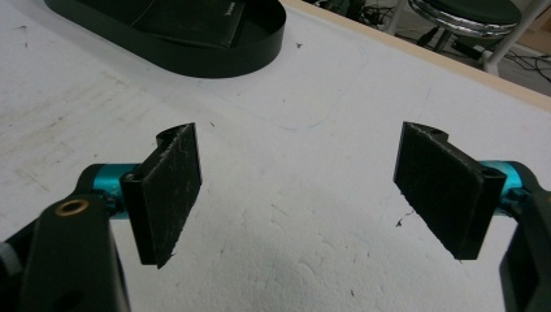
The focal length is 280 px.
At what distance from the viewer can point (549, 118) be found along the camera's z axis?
0.280 metres

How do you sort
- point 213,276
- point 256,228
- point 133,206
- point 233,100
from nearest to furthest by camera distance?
point 133,206 → point 213,276 → point 256,228 → point 233,100

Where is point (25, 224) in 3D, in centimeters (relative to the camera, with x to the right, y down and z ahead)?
(-13.9, 3.8, 15.6)

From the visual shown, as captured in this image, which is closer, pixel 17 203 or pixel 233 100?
pixel 17 203

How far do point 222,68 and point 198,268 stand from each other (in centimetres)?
17.0

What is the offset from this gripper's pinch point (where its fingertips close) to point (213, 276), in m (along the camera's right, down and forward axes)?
(-0.042, 0.058, 0.039)

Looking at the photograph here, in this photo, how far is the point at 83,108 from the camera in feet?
0.706

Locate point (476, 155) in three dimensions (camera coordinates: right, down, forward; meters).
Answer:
(0.168, 0.000, 0.234)

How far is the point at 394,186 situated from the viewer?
0.203m

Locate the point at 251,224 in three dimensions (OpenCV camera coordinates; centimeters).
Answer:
(-1.4, 4.2, 17.2)

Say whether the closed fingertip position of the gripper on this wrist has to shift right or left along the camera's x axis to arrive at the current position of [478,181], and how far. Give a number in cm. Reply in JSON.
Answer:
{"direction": "right", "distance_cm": 4.4}

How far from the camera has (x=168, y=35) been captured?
26.7 centimetres

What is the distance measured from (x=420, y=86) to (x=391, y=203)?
15.8cm

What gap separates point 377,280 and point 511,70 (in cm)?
201.2

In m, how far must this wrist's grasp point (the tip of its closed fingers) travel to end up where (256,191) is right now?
0.080

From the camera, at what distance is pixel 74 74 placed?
239 mm

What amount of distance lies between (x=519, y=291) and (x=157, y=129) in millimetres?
211

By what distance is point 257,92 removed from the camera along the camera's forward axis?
0.252m

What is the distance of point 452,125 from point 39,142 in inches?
12.96

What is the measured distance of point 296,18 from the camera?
354mm

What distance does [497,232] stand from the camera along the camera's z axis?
190mm

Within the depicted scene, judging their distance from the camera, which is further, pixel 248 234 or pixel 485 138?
pixel 485 138

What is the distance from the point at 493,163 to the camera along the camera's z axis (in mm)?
87

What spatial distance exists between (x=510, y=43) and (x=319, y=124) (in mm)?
1757

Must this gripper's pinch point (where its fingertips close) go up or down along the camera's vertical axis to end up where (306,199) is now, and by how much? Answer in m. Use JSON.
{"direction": "down", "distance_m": 0.023}

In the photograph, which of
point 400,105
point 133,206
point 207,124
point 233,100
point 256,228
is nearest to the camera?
point 133,206
